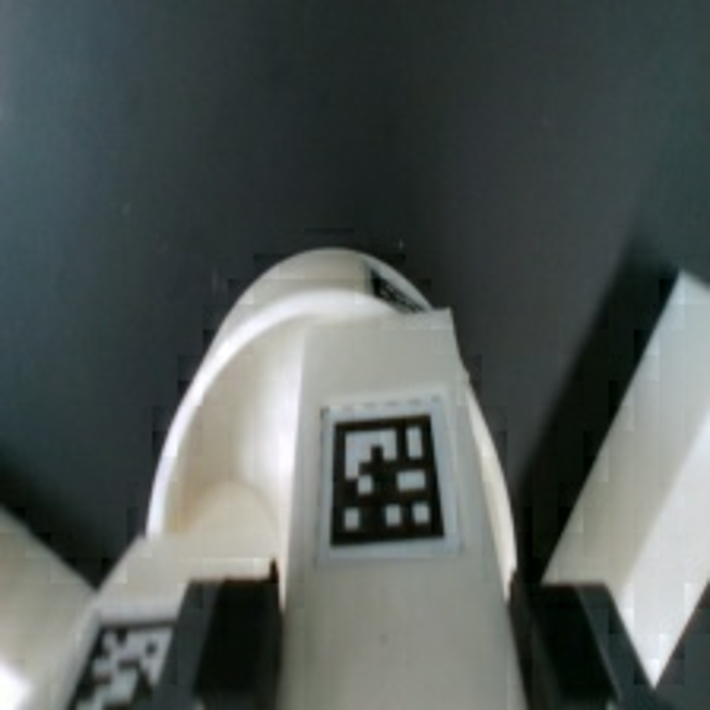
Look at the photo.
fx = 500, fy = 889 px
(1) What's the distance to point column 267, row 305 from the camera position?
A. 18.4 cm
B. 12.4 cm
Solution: B. 12.4 cm
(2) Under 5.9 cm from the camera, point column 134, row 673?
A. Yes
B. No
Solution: B. No
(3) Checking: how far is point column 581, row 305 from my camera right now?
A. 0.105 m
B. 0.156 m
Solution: B. 0.156 m
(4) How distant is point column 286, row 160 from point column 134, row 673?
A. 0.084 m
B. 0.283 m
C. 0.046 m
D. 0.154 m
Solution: A. 0.084 m
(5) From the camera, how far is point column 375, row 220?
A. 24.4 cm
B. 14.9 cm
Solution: B. 14.9 cm
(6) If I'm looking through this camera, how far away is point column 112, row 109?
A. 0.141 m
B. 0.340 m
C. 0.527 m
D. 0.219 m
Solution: A. 0.141 m
